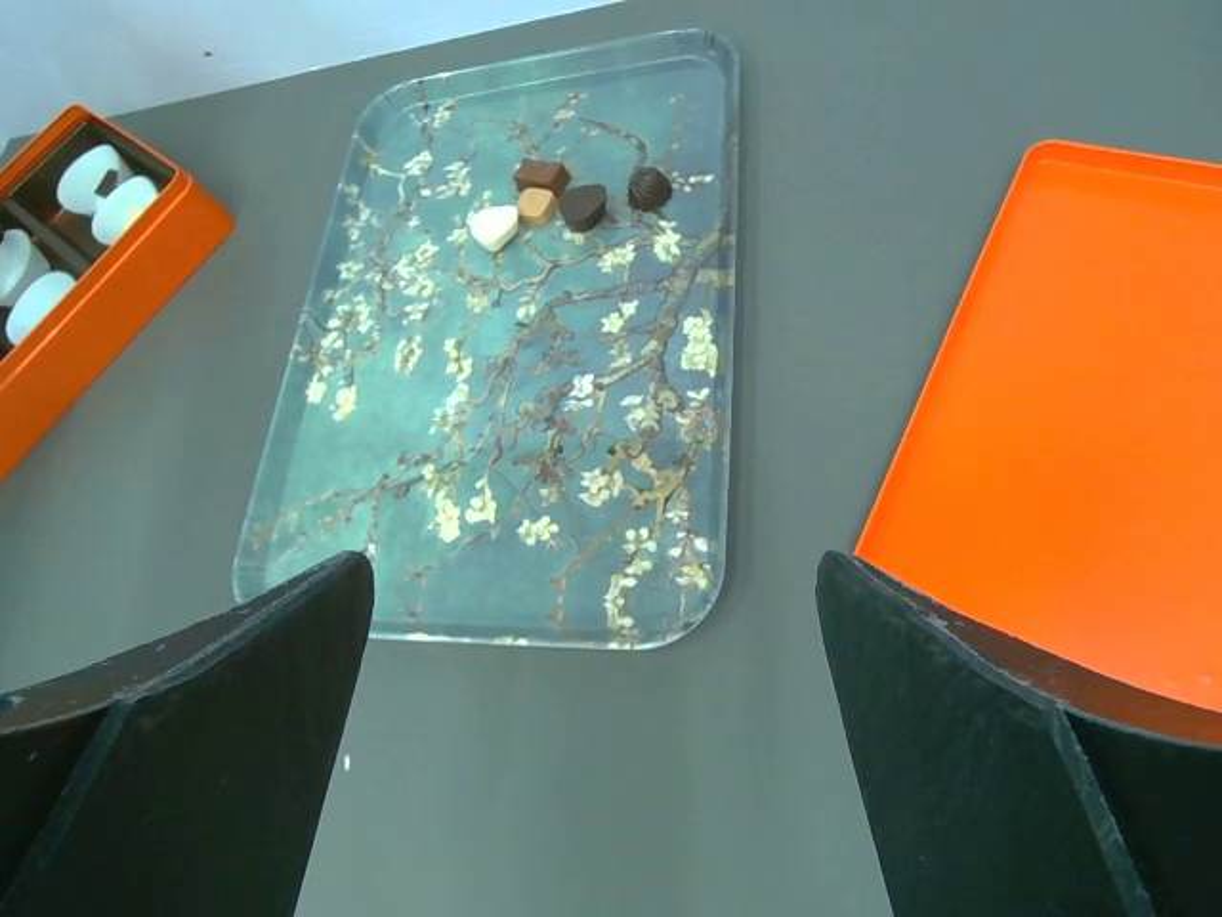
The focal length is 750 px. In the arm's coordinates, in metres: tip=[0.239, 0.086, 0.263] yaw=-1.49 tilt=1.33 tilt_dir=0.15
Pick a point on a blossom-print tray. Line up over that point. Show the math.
Blossom-print tray: pixel (503, 425)
Where the gripper would land: (738, 721)
Offset right in the image ≈ -0.131 m
Offset up in the image ≈ 0.180 m
Image right, in the arm's axes = (cos(yaw), sin(yaw)) = (cos(-1.49), sin(-1.49)) = (0.081, -0.997)
Image up, in the arm's axes = (-sin(yaw), cos(yaw)) = (0.997, 0.081)
Move = offset right * image right + offset up * image up = -0.131 * (0.081, -0.997) + 0.180 * (0.997, 0.081) = (0.169, 0.145) m
Goal = tip + move = (0.239, 0.086) + (0.169, 0.145) = (0.408, 0.231) m
Distance to move = sqrt(0.169^2 + 0.145^2) = 0.223 m
Lined up already (within 0.02 m)? 0.223 >= 0.02, so no
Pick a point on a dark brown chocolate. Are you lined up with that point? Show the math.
Dark brown chocolate: pixel (537, 172)
Where the gripper would land: (738, 721)
Offset right in the image ≈ -0.108 m
Offset up in the image ≈ 0.366 m
Image right, in the arm's axes = (cos(yaw), sin(yaw)) = (cos(-1.49), sin(-1.49)) = (0.081, -0.997)
Image up, in the arm's axes = (-sin(yaw), cos(yaw)) = (0.997, 0.081)
Move = offset right * image right + offset up * image up = -0.108 * (0.081, -0.997) + 0.366 * (0.997, 0.081) = (0.356, 0.137) m
Goal = tip + move = (0.239, 0.086) + (0.356, 0.137) = (0.595, 0.223) m
Distance to move = sqrt(0.356^2 + 0.137^2) = 0.381 m
Lined up (within 0.02 m)? 0.381 >= 0.02, so no
